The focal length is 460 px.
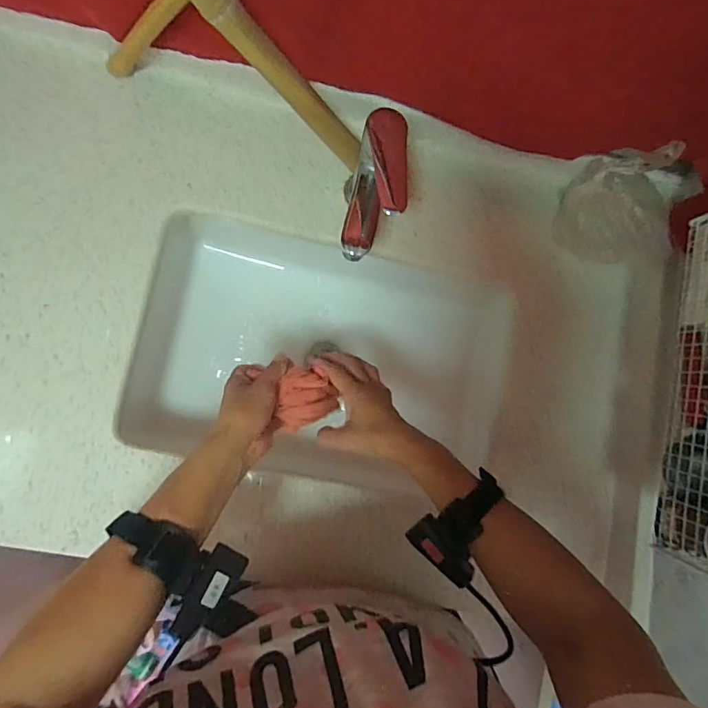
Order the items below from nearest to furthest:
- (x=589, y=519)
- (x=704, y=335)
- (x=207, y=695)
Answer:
(x=207, y=695), (x=704, y=335), (x=589, y=519)

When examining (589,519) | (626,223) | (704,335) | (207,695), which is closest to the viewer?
(207,695)

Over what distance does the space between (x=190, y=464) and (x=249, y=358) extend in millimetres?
332

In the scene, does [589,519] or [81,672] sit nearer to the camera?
[81,672]

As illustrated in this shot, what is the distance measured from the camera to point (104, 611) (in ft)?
1.078

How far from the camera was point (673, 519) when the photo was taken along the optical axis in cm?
40.1

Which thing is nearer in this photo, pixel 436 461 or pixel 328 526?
pixel 436 461

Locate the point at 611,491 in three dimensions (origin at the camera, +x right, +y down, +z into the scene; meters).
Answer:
(0.337, 0.179, 0.593)

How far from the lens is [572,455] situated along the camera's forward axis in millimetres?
608

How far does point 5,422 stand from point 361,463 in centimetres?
40.5

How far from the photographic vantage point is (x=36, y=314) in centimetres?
54.6

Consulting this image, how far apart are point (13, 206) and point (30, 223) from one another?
0.092 ft

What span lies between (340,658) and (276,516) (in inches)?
10.31

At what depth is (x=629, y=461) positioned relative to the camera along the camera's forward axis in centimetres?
58.6

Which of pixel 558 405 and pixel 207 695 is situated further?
pixel 558 405

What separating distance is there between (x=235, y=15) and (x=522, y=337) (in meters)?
0.488

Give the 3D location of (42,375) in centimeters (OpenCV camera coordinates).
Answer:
(-35.5, 2.4, 54.1)

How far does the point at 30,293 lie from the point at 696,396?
70.1 centimetres

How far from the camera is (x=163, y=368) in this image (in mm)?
686

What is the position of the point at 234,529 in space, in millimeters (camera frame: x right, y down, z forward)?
(-138, 205, 551)

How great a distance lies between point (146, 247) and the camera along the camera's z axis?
0.560m

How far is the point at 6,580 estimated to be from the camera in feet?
2.127

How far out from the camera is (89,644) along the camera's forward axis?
31.5 centimetres
